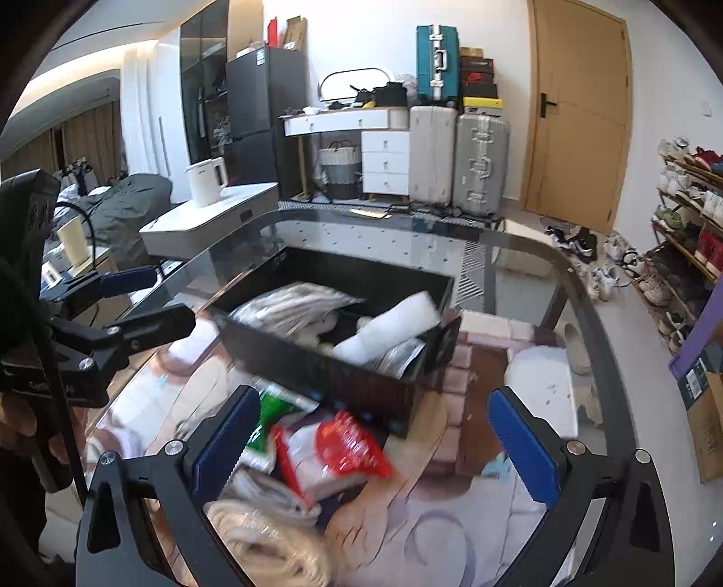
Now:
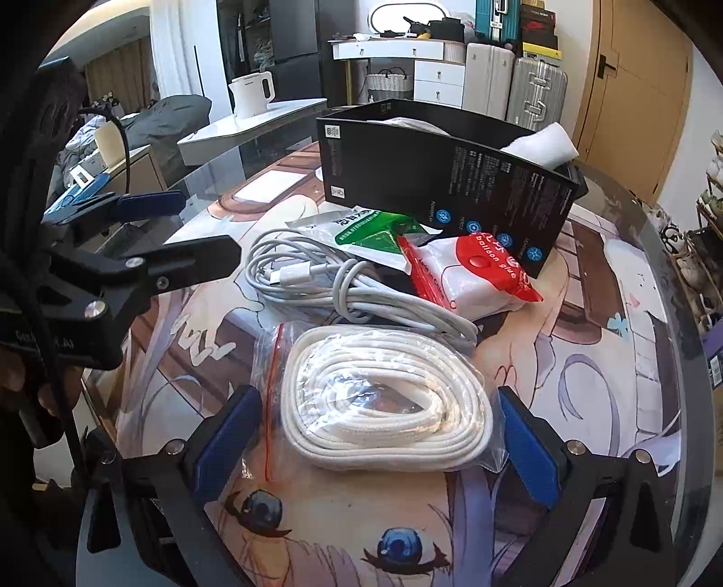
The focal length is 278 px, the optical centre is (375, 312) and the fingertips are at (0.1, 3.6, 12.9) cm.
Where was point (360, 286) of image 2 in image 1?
[238, 482]
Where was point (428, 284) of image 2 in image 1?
[290, 473]
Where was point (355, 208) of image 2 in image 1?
[254, 379]
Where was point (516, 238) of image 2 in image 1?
[376, 414]
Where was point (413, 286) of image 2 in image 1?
[282, 471]
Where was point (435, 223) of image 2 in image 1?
[313, 398]
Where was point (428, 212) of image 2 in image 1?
[306, 389]
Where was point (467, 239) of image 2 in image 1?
[327, 427]
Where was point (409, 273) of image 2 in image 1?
[272, 469]
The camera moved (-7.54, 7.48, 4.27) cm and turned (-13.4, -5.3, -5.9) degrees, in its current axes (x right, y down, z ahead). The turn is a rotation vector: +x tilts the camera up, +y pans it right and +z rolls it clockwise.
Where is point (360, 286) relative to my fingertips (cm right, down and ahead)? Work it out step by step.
Match in image 1: (238, 482)
Lens distortion: too large to triangulate
Depth by eye ≈ 12.0 cm
Right of the camera = (x − centre x) × depth ÷ focal length = (360 − 375) × 12.0 ÷ 278 = -0.6 cm
Down from the camera = (y − centre y) × depth ÷ focal length = (286 − 312) × 12.0 ÷ 278 = -1.1 cm
From the fingertips = (right, down, depth) − fingertips = (-0.6, -1.1, 12.0) − (0.1, 3.6, 12.9) = (-0.7, -4.7, -0.9) cm
Would the fingertips close on that exact spot? no
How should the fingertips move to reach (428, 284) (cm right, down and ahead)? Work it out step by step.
Match in image 1: (290, 473)
Lens distortion: too large to triangulate
Depth by eye ≈ 13.4 cm
Right of the camera = (x − centre x) × depth ÷ focal length = (428 − 375) × 13.4 ÷ 278 = 2.6 cm
Down from the camera = (y − centre y) × depth ÷ focal length = (284 − 312) × 13.4 ÷ 278 = -1.3 cm
From the fingertips = (right, down, depth) − fingertips = (2.6, -1.3, 13.4) − (0.1, 3.6, 12.9) = (2.5, -4.9, 0.5) cm
Would the fingertips close on that exact spot? no
